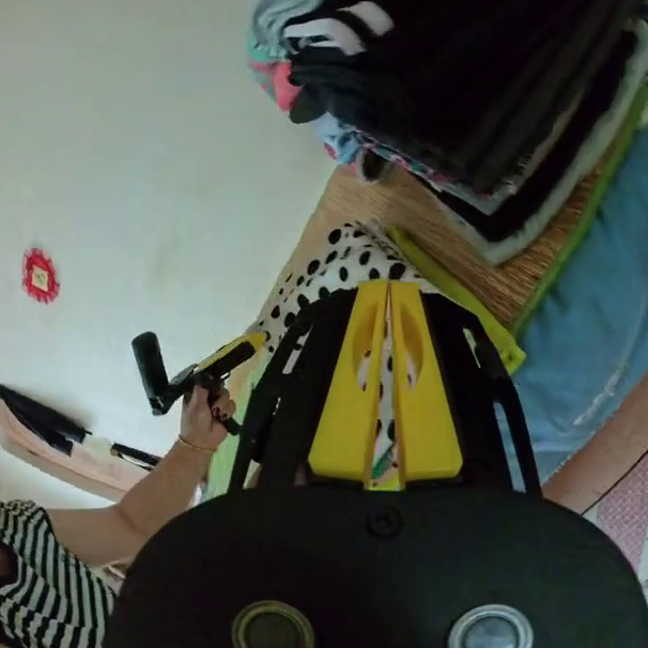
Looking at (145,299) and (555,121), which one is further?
(145,299)

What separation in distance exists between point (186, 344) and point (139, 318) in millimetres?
249

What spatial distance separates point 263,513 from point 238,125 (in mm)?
1140

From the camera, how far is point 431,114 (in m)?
0.186

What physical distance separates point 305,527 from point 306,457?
0.019 meters

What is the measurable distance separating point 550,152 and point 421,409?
315 millimetres

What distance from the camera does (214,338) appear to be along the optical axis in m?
1.363

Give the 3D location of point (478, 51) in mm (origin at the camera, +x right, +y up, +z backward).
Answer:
(107, 206, -145)

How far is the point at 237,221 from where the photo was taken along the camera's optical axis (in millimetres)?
1081

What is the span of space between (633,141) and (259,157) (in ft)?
3.479

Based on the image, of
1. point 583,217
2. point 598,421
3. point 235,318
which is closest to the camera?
point 583,217

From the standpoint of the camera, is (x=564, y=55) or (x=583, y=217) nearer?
(x=564, y=55)

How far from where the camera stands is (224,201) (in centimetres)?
103.1

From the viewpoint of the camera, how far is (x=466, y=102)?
0.175 metres

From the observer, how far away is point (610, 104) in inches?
6.06

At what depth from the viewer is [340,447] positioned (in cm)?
6.7

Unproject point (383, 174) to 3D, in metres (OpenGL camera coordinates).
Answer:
(0.128, 0.343, -0.624)

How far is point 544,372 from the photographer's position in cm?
24.1

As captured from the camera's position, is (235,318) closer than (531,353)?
No

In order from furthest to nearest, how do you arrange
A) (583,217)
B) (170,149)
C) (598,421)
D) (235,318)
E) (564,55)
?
1. (235,318)
2. (170,149)
3. (598,421)
4. (583,217)
5. (564,55)

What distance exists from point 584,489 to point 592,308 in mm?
648

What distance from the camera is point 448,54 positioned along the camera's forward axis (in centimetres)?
14.7

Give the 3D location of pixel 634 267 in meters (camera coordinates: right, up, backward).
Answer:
(0.299, 0.048, -0.182)
